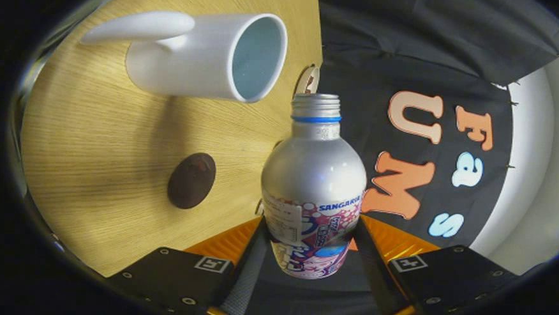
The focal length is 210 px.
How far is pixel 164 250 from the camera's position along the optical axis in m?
0.08

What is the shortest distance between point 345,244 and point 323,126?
0.10m

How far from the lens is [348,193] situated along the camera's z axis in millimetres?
107

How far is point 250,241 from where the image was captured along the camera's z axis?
0.12 metres

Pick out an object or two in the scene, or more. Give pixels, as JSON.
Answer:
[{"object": "white cup", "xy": [205, 60]}, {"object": "table", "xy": [102, 176]}, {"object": "dark round coaster", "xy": [191, 180]}]

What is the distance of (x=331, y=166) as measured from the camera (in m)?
0.10

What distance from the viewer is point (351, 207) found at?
0.372 ft

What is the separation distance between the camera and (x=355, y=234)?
132 millimetres

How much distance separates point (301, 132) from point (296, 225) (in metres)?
0.06

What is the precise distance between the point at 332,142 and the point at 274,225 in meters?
0.07

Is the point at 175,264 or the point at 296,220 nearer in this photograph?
the point at 175,264

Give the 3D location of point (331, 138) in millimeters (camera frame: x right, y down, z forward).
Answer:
(29, -12, 112)

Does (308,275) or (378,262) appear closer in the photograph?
(378,262)

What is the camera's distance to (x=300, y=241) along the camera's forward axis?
0.12m

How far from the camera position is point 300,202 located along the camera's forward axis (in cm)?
10.7

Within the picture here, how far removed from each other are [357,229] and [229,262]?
93mm

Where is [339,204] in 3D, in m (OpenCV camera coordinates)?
(0.032, 0.030, 0.107)

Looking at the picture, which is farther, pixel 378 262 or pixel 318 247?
pixel 318 247
